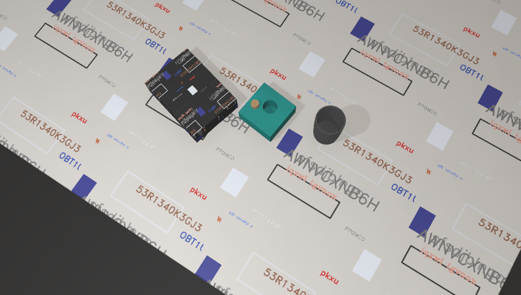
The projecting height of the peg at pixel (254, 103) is 0.012 m.
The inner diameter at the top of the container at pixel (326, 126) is 0.056 m.
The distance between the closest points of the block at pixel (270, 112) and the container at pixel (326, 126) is 0.051 m.
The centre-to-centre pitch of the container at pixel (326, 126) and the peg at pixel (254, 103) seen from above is 0.161 m.
